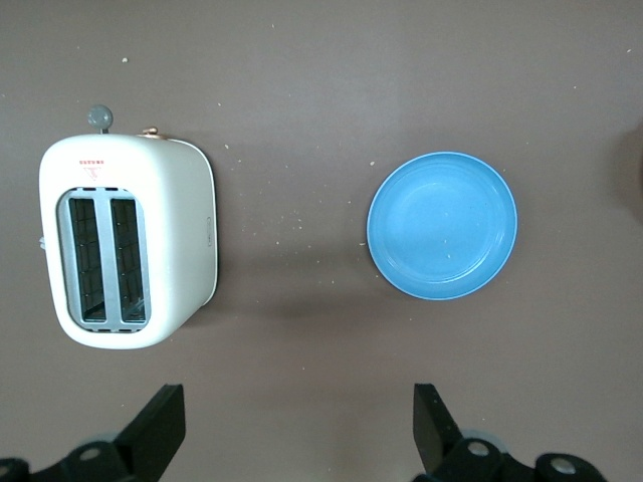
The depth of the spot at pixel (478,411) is 59.1 cm.
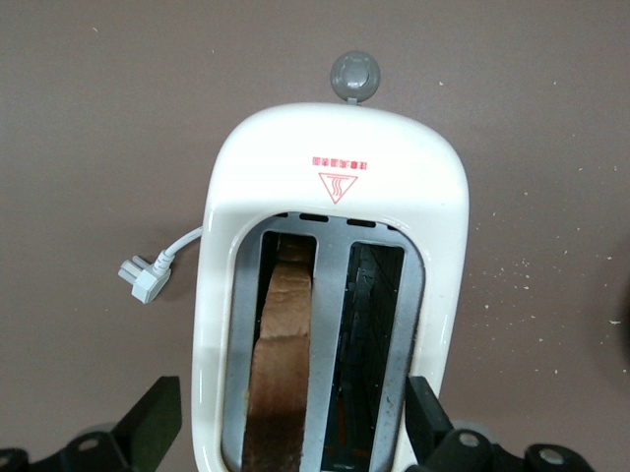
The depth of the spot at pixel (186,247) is 33.9 cm.
